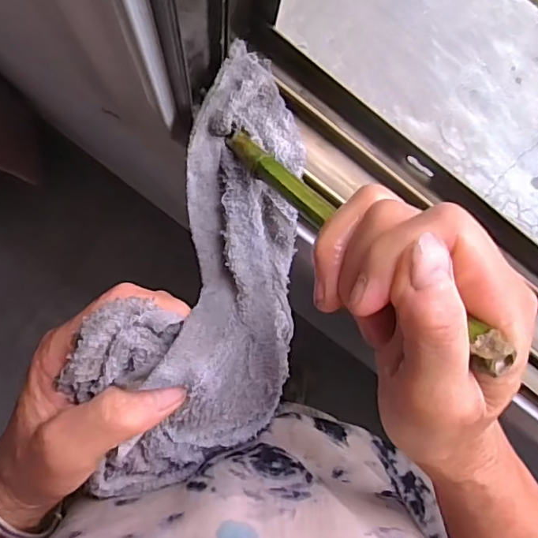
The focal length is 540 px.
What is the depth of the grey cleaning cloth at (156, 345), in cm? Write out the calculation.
Edge pixels: (291, 117), (92, 495)
Real size: about 21.4 cm
Size in the image = sqrt((291 - 92)^2 + (495 - 117)^2) = 427 px
Depth = focal length * real size / size in the image = 540 * 21.4 / 427 = 27.1 cm
